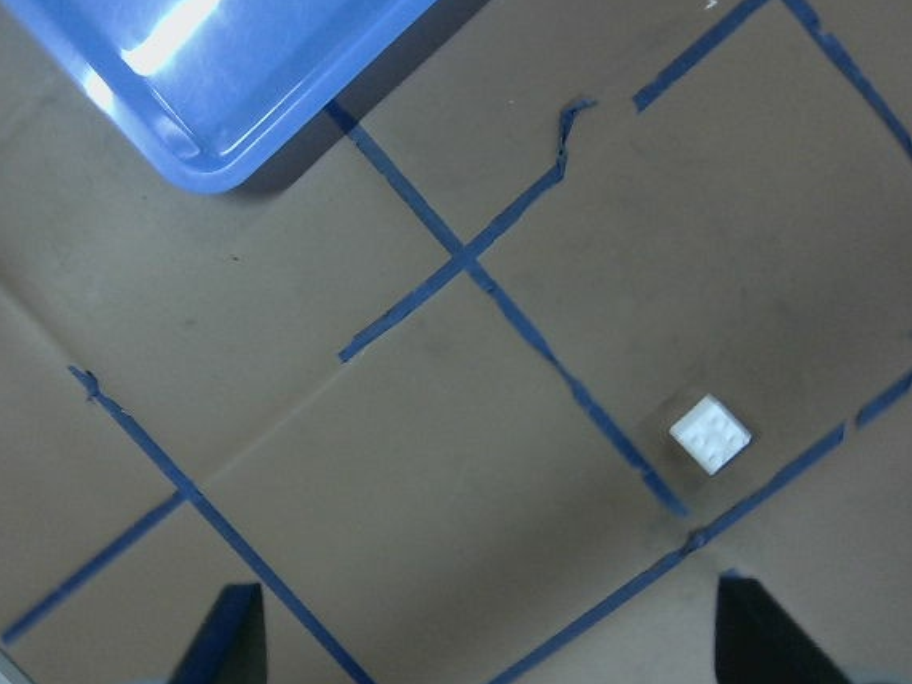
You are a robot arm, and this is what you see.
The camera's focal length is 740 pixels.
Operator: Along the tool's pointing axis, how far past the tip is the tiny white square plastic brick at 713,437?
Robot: 0.293 m
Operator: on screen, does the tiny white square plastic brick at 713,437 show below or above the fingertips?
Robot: Above
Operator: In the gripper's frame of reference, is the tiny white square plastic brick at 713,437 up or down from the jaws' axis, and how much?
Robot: Down: 0.036 m
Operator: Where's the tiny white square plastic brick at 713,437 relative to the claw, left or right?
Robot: Right
